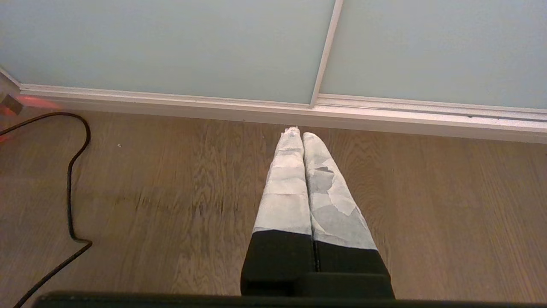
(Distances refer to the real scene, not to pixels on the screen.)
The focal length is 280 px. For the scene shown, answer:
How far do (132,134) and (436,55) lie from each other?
811 mm

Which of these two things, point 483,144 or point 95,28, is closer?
point 95,28

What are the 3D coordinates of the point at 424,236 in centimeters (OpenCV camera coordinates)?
(39.8, 21.7, 72.9)

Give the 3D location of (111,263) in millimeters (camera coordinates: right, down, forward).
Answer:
(-393, 261, 658)

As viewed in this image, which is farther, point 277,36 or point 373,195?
point 373,195

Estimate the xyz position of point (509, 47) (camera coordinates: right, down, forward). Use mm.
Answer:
(490, -225, 569)

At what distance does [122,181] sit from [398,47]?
755 millimetres

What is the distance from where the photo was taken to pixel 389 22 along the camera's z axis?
20.71 inches

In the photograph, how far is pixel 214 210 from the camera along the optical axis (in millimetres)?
727

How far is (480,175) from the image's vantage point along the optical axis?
2.682 feet

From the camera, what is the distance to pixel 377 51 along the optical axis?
0.590m

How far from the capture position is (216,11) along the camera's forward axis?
525 mm

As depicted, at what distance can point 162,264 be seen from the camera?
2.177 ft

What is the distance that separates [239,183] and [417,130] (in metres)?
0.558

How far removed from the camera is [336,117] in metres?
0.806

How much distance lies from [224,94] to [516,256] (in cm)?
88.9

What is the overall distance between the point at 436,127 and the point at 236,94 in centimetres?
59.9

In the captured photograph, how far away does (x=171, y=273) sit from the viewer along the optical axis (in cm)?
65.6

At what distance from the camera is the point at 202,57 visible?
637mm

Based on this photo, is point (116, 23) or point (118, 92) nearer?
point (116, 23)

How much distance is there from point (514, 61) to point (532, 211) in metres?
0.453
